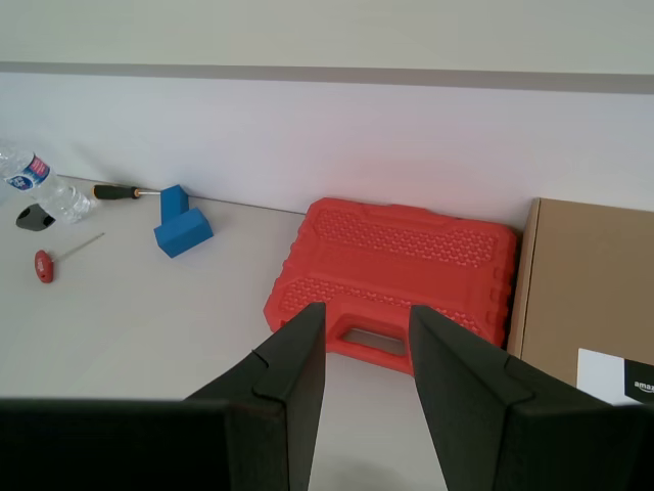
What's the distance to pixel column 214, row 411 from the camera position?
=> 1.3 inches
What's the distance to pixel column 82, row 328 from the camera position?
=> 20.7 inches
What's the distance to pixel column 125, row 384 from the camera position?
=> 18.5 inches
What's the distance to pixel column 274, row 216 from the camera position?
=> 22.6 inches
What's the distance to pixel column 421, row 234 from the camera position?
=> 17.5 inches
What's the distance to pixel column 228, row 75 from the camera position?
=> 15.7 inches
